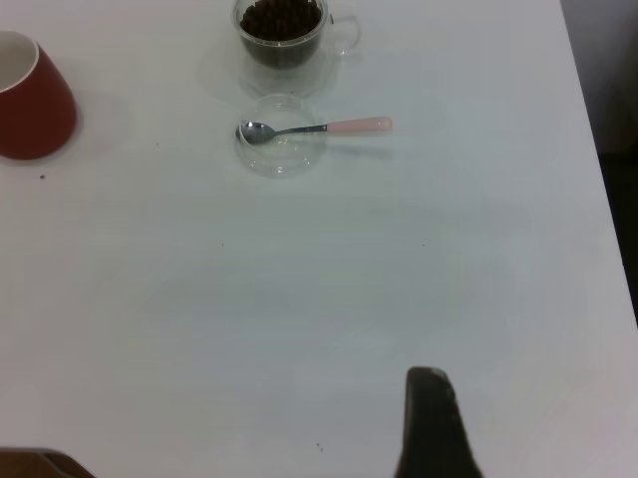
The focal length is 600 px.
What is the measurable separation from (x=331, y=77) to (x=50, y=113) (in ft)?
0.90

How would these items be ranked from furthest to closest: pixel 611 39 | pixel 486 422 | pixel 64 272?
1. pixel 611 39
2. pixel 64 272
3. pixel 486 422

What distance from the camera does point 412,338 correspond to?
490 millimetres

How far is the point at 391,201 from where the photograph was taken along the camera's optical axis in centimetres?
55.5

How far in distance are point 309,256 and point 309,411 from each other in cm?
13.4

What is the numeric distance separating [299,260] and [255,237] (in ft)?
0.15

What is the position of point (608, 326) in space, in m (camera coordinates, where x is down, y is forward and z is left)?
(0.066, 0.492, -0.237)

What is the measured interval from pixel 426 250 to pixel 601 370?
16.5 cm

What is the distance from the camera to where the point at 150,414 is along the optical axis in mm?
465

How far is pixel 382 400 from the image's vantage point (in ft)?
1.53

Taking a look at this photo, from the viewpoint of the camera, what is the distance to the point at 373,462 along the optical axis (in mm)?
444

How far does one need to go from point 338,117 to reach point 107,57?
0.26 metres

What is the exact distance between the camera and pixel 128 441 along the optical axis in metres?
0.46

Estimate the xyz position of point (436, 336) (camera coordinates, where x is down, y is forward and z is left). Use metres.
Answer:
(0.074, 0.491, -0.099)

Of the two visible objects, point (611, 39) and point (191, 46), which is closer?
point (191, 46)

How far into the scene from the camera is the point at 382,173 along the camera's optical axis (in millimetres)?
571

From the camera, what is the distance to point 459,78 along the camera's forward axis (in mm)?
626

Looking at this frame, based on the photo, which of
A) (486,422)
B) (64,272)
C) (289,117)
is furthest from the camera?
(289,117)

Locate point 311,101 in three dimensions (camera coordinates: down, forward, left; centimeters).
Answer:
(-14.6, 61.6, 0.2)

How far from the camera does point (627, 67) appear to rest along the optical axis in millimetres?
979

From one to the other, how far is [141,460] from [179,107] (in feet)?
1.12

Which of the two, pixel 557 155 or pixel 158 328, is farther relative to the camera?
pixel 557 155
